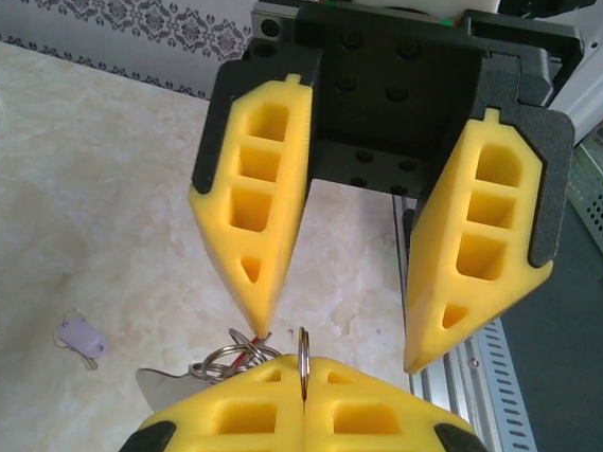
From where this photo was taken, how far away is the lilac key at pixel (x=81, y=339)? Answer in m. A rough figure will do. 0.36 m
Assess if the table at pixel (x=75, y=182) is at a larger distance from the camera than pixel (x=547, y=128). yes
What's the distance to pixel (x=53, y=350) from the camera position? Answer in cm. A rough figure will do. 36 cm
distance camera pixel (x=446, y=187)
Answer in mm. 111 mm
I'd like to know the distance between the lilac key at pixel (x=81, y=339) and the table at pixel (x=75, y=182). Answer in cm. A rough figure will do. 21 cm
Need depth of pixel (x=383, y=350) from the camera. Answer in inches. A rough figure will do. 17 in
